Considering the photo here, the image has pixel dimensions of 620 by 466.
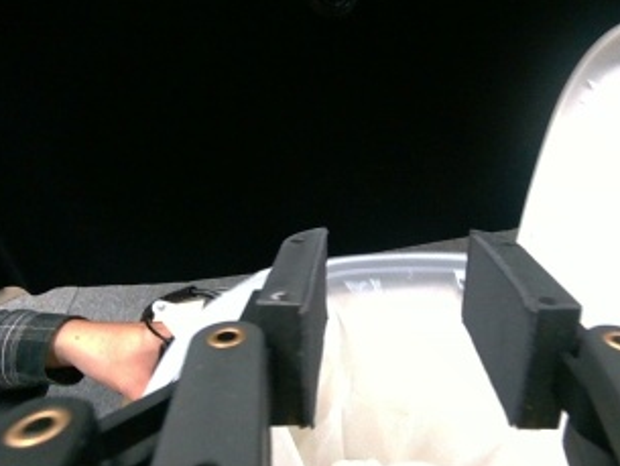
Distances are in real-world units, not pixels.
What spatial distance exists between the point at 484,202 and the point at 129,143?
3.197 feet

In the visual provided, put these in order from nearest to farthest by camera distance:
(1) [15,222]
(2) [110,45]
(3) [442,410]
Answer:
(3) [442,410]
(2) [110,45]
(1) [15,222]

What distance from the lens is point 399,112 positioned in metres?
1.100

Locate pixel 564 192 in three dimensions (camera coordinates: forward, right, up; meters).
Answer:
(0.175, 0.106, 0.017)

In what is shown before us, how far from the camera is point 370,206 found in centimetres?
124.8

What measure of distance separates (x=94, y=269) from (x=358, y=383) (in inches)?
50.92

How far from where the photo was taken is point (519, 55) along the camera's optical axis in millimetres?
1038

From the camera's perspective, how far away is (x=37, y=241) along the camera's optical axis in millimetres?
1308

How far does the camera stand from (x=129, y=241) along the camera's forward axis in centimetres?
130.8

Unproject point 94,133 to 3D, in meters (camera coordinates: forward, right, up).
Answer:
(1.129, -0.521, 0.243)

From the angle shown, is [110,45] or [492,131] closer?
[110,45]

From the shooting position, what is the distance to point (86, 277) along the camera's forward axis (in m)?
1.384

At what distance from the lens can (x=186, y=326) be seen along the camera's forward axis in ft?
1.164

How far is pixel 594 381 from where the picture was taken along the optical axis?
60 millimetres

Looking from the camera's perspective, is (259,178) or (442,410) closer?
(442,410)

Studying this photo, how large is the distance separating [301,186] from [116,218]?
51.6cm

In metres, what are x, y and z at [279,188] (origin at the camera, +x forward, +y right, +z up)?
(1.212, -0.079, 0.121)

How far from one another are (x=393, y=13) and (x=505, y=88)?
34.7 cm

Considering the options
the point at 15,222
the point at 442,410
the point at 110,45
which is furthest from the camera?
the point at 15,222

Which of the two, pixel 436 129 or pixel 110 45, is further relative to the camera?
pixel 436 129

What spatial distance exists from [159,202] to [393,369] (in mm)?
1098

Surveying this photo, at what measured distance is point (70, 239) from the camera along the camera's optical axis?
51.26 inches

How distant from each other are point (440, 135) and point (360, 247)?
0.404m
